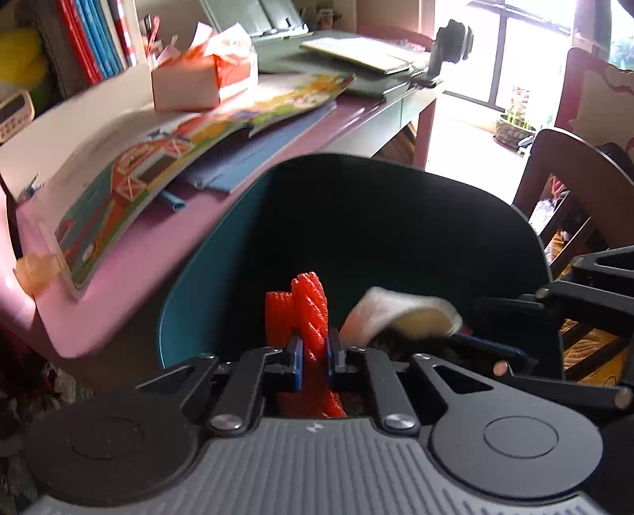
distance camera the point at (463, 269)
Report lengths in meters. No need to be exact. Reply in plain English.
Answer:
Approximately 0.26 m.
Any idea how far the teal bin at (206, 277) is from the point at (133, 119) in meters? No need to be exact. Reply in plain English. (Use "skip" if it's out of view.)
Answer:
Roughly 0.26 m.
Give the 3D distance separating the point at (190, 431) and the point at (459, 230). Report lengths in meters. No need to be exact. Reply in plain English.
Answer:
About 0.26 m, straight-line.
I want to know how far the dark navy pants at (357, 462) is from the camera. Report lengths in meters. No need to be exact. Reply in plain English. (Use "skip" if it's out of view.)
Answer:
skip
